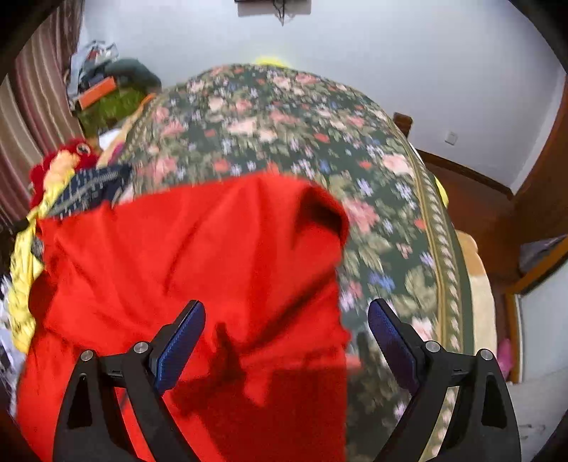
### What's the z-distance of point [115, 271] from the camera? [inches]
It's 6.4 in away.

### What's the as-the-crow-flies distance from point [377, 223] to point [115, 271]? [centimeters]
Best guess: 28.5 cm.

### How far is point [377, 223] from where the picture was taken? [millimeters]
Around 237 mm.

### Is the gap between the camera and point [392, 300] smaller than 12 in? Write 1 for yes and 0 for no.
1

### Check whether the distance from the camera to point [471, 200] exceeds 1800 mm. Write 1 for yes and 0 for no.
0

